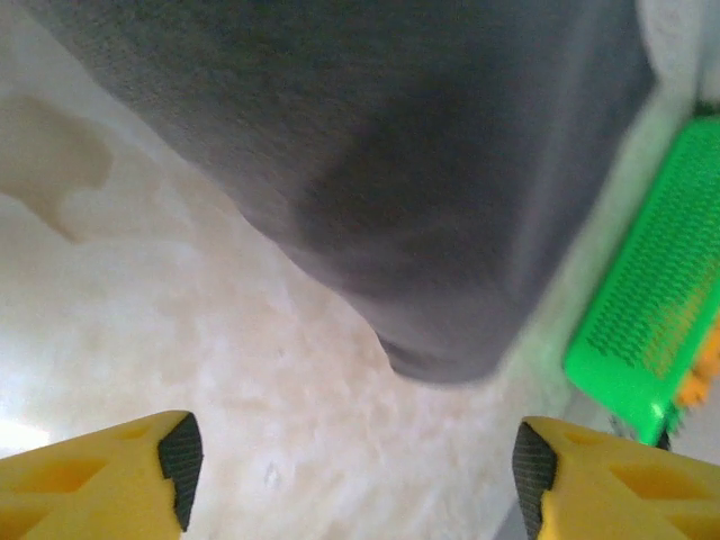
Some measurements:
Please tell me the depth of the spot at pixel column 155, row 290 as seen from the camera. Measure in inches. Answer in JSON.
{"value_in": 5.2}

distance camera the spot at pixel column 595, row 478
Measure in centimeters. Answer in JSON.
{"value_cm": 6.5}

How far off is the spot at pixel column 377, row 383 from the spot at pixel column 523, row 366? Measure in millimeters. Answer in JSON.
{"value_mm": 202}

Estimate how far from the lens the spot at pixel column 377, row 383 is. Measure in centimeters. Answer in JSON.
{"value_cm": 23.1}

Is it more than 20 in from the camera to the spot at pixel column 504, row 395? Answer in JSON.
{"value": false}

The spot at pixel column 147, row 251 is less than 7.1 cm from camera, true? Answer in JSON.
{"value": false}

